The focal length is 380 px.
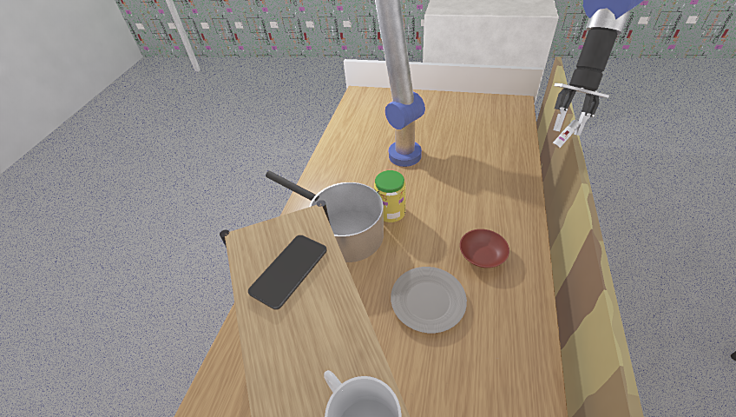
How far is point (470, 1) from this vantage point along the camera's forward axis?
74.54 inches

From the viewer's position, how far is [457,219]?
1.121 metres

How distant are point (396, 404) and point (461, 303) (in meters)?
0.512

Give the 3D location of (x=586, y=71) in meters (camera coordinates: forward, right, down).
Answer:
(0.776, 0.442, -0.277)

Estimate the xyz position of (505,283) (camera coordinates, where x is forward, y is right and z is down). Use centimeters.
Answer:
(96.2, 34.6, 18.9)

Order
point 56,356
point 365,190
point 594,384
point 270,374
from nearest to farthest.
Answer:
point 270,374
point 594,384
point 365,190
point 56,356

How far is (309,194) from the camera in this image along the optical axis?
1067 mm

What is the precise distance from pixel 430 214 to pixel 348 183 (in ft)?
0.864

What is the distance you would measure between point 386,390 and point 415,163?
3.054 feet

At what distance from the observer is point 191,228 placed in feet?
6.594

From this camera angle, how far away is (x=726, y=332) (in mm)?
1443

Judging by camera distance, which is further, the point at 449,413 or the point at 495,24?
the point at 495,24

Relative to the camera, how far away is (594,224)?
877mm

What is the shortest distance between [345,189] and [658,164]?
193.7 cm

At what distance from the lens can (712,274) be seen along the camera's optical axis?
1.615m

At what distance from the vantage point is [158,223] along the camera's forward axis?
2.049 meters

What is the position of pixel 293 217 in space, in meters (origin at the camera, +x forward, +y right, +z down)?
(0.760, -0.147, 0.018)

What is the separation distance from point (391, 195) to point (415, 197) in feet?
0.565

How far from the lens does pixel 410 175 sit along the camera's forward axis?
1267mm

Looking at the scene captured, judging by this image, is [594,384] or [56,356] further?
[56,356]

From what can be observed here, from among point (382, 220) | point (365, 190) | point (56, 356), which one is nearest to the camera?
point (382, 220)

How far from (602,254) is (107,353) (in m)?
1.795
